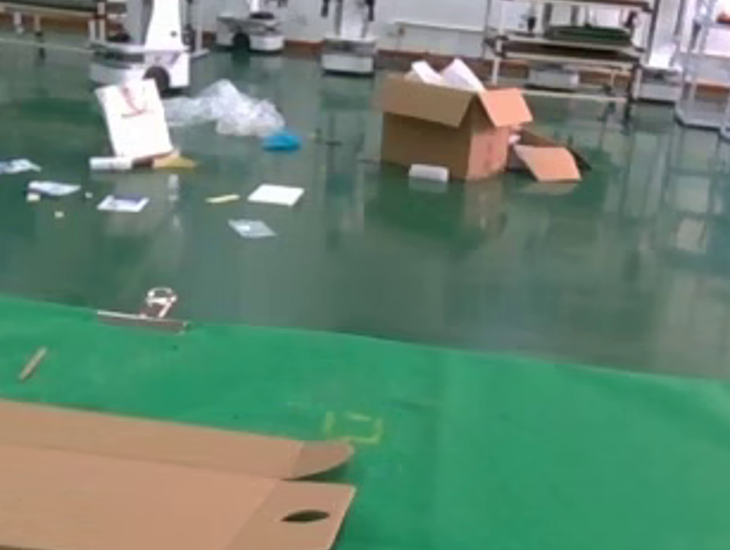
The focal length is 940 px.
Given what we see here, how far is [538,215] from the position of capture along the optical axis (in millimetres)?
3959

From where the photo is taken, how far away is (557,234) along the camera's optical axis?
374.9 cm

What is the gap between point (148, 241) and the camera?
10.801 feet

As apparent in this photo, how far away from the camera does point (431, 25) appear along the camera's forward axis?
20.083 ft

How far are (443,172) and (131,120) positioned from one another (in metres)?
1.398

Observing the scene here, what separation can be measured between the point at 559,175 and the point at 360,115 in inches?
53.82

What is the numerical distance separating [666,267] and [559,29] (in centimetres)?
281.5

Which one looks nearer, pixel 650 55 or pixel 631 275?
pixel 631 275

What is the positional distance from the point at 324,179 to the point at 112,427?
11.801 ft

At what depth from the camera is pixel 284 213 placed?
3.695 meters

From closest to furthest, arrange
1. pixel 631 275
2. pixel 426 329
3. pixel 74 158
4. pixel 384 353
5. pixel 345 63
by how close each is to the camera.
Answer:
pixel 384 353 < pixel 426 329 < pixel 631 275 < pixel 74 158 < pixel 345 63

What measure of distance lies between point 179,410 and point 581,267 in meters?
2.950

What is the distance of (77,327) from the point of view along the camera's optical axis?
0.737 metres

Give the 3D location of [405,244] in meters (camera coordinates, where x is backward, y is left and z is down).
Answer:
(-3.490, -0.152, -0.109)

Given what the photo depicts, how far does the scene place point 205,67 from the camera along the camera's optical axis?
6.083 metres

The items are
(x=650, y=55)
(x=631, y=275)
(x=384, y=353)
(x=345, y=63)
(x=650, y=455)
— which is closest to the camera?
(x=650, y=455)

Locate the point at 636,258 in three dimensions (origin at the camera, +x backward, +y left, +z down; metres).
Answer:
(-3.555, -1.039, -0.062)

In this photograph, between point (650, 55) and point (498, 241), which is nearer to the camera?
point (498, 241)

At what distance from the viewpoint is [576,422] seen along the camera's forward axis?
642 mm

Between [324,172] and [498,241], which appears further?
[324,172]

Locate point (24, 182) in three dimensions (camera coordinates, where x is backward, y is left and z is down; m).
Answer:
(-3.793, 1.341, -0.359)

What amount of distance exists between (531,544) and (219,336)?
1.080ft

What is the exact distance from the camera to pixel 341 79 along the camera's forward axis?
20.532 feet
